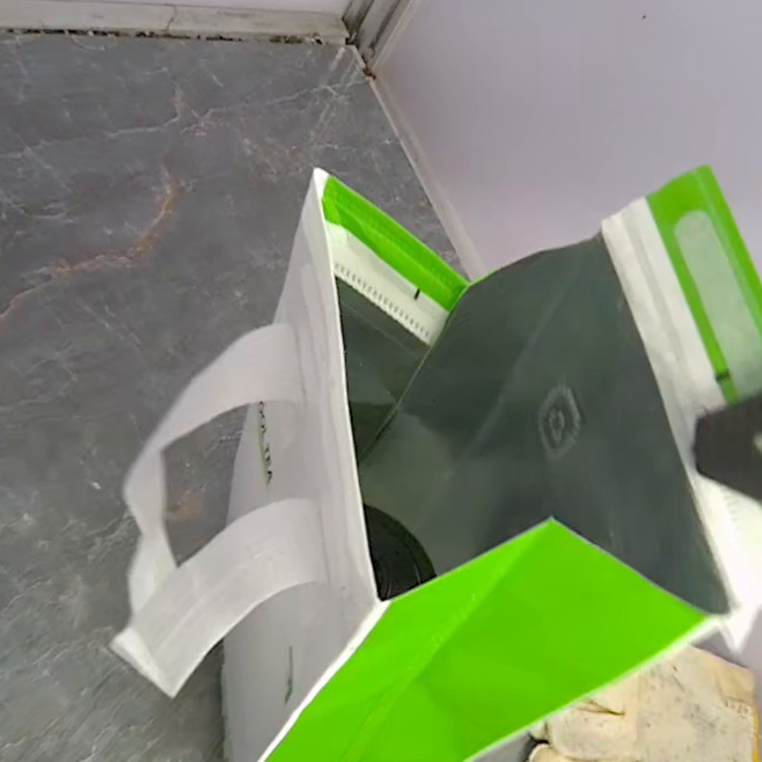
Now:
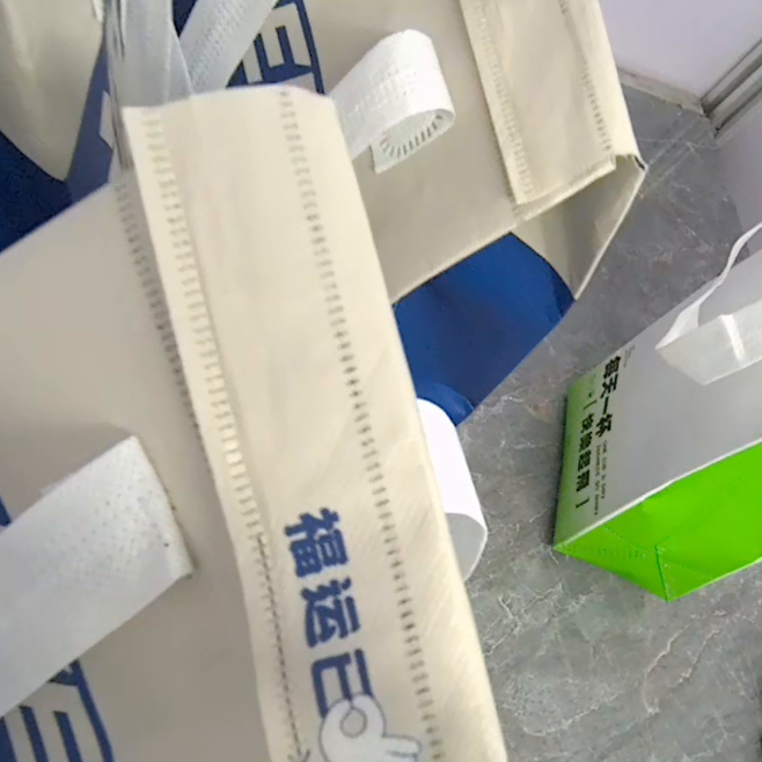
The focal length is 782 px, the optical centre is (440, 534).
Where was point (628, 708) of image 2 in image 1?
out of view
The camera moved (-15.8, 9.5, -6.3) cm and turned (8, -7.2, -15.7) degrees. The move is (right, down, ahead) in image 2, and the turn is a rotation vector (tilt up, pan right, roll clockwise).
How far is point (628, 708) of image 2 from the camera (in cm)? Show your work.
Same point in image 1: out of view, so can't triangulate
Estimated depth ≈ 49.4 cm
